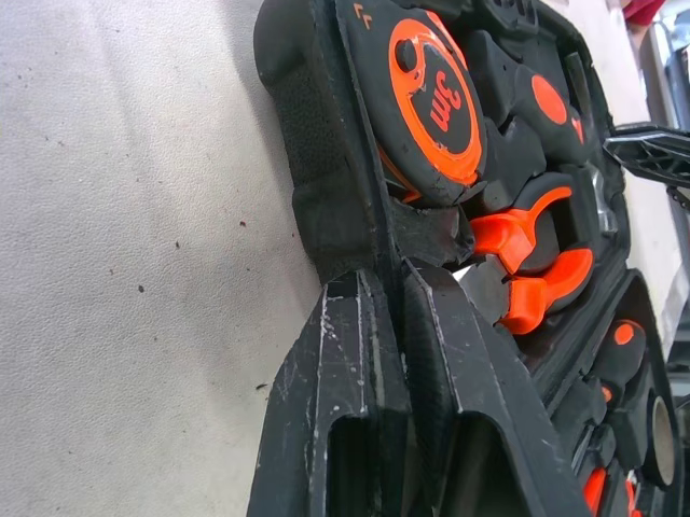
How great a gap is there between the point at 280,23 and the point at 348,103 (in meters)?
0.03

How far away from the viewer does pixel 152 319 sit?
96 mm

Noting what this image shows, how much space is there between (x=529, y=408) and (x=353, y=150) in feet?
0.20

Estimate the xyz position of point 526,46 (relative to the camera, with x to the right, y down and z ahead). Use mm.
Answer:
(83, -98, 194)

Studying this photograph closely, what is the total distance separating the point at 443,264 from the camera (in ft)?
0.41

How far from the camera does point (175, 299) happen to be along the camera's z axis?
0.10 m

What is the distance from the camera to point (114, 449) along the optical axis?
3.45 inches

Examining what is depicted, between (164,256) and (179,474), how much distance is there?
50mm

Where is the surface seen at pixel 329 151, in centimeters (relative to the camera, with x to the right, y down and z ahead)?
(-0.4, -2.6, 10.0)

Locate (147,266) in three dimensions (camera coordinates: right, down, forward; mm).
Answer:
(-45, 2, 97)

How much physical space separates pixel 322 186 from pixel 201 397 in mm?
58

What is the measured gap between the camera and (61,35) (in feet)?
0.30

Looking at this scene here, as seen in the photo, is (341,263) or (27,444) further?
(341,263)

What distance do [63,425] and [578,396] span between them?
0.574 feet

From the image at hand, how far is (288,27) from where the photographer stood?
9.9cm

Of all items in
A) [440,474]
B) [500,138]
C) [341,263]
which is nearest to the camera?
[440,474]

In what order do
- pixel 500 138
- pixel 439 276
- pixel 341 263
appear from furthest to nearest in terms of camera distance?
pixel 500 138
pixel 341 263
pixel 439 276

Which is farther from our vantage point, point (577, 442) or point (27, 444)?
point (577, 442)

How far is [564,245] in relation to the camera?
192 millimetres

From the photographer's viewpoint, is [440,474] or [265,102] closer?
[440,474]

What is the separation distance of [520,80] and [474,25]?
0.03 meters

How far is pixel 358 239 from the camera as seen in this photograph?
0.324 feet

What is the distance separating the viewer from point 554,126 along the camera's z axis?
7.14 inches
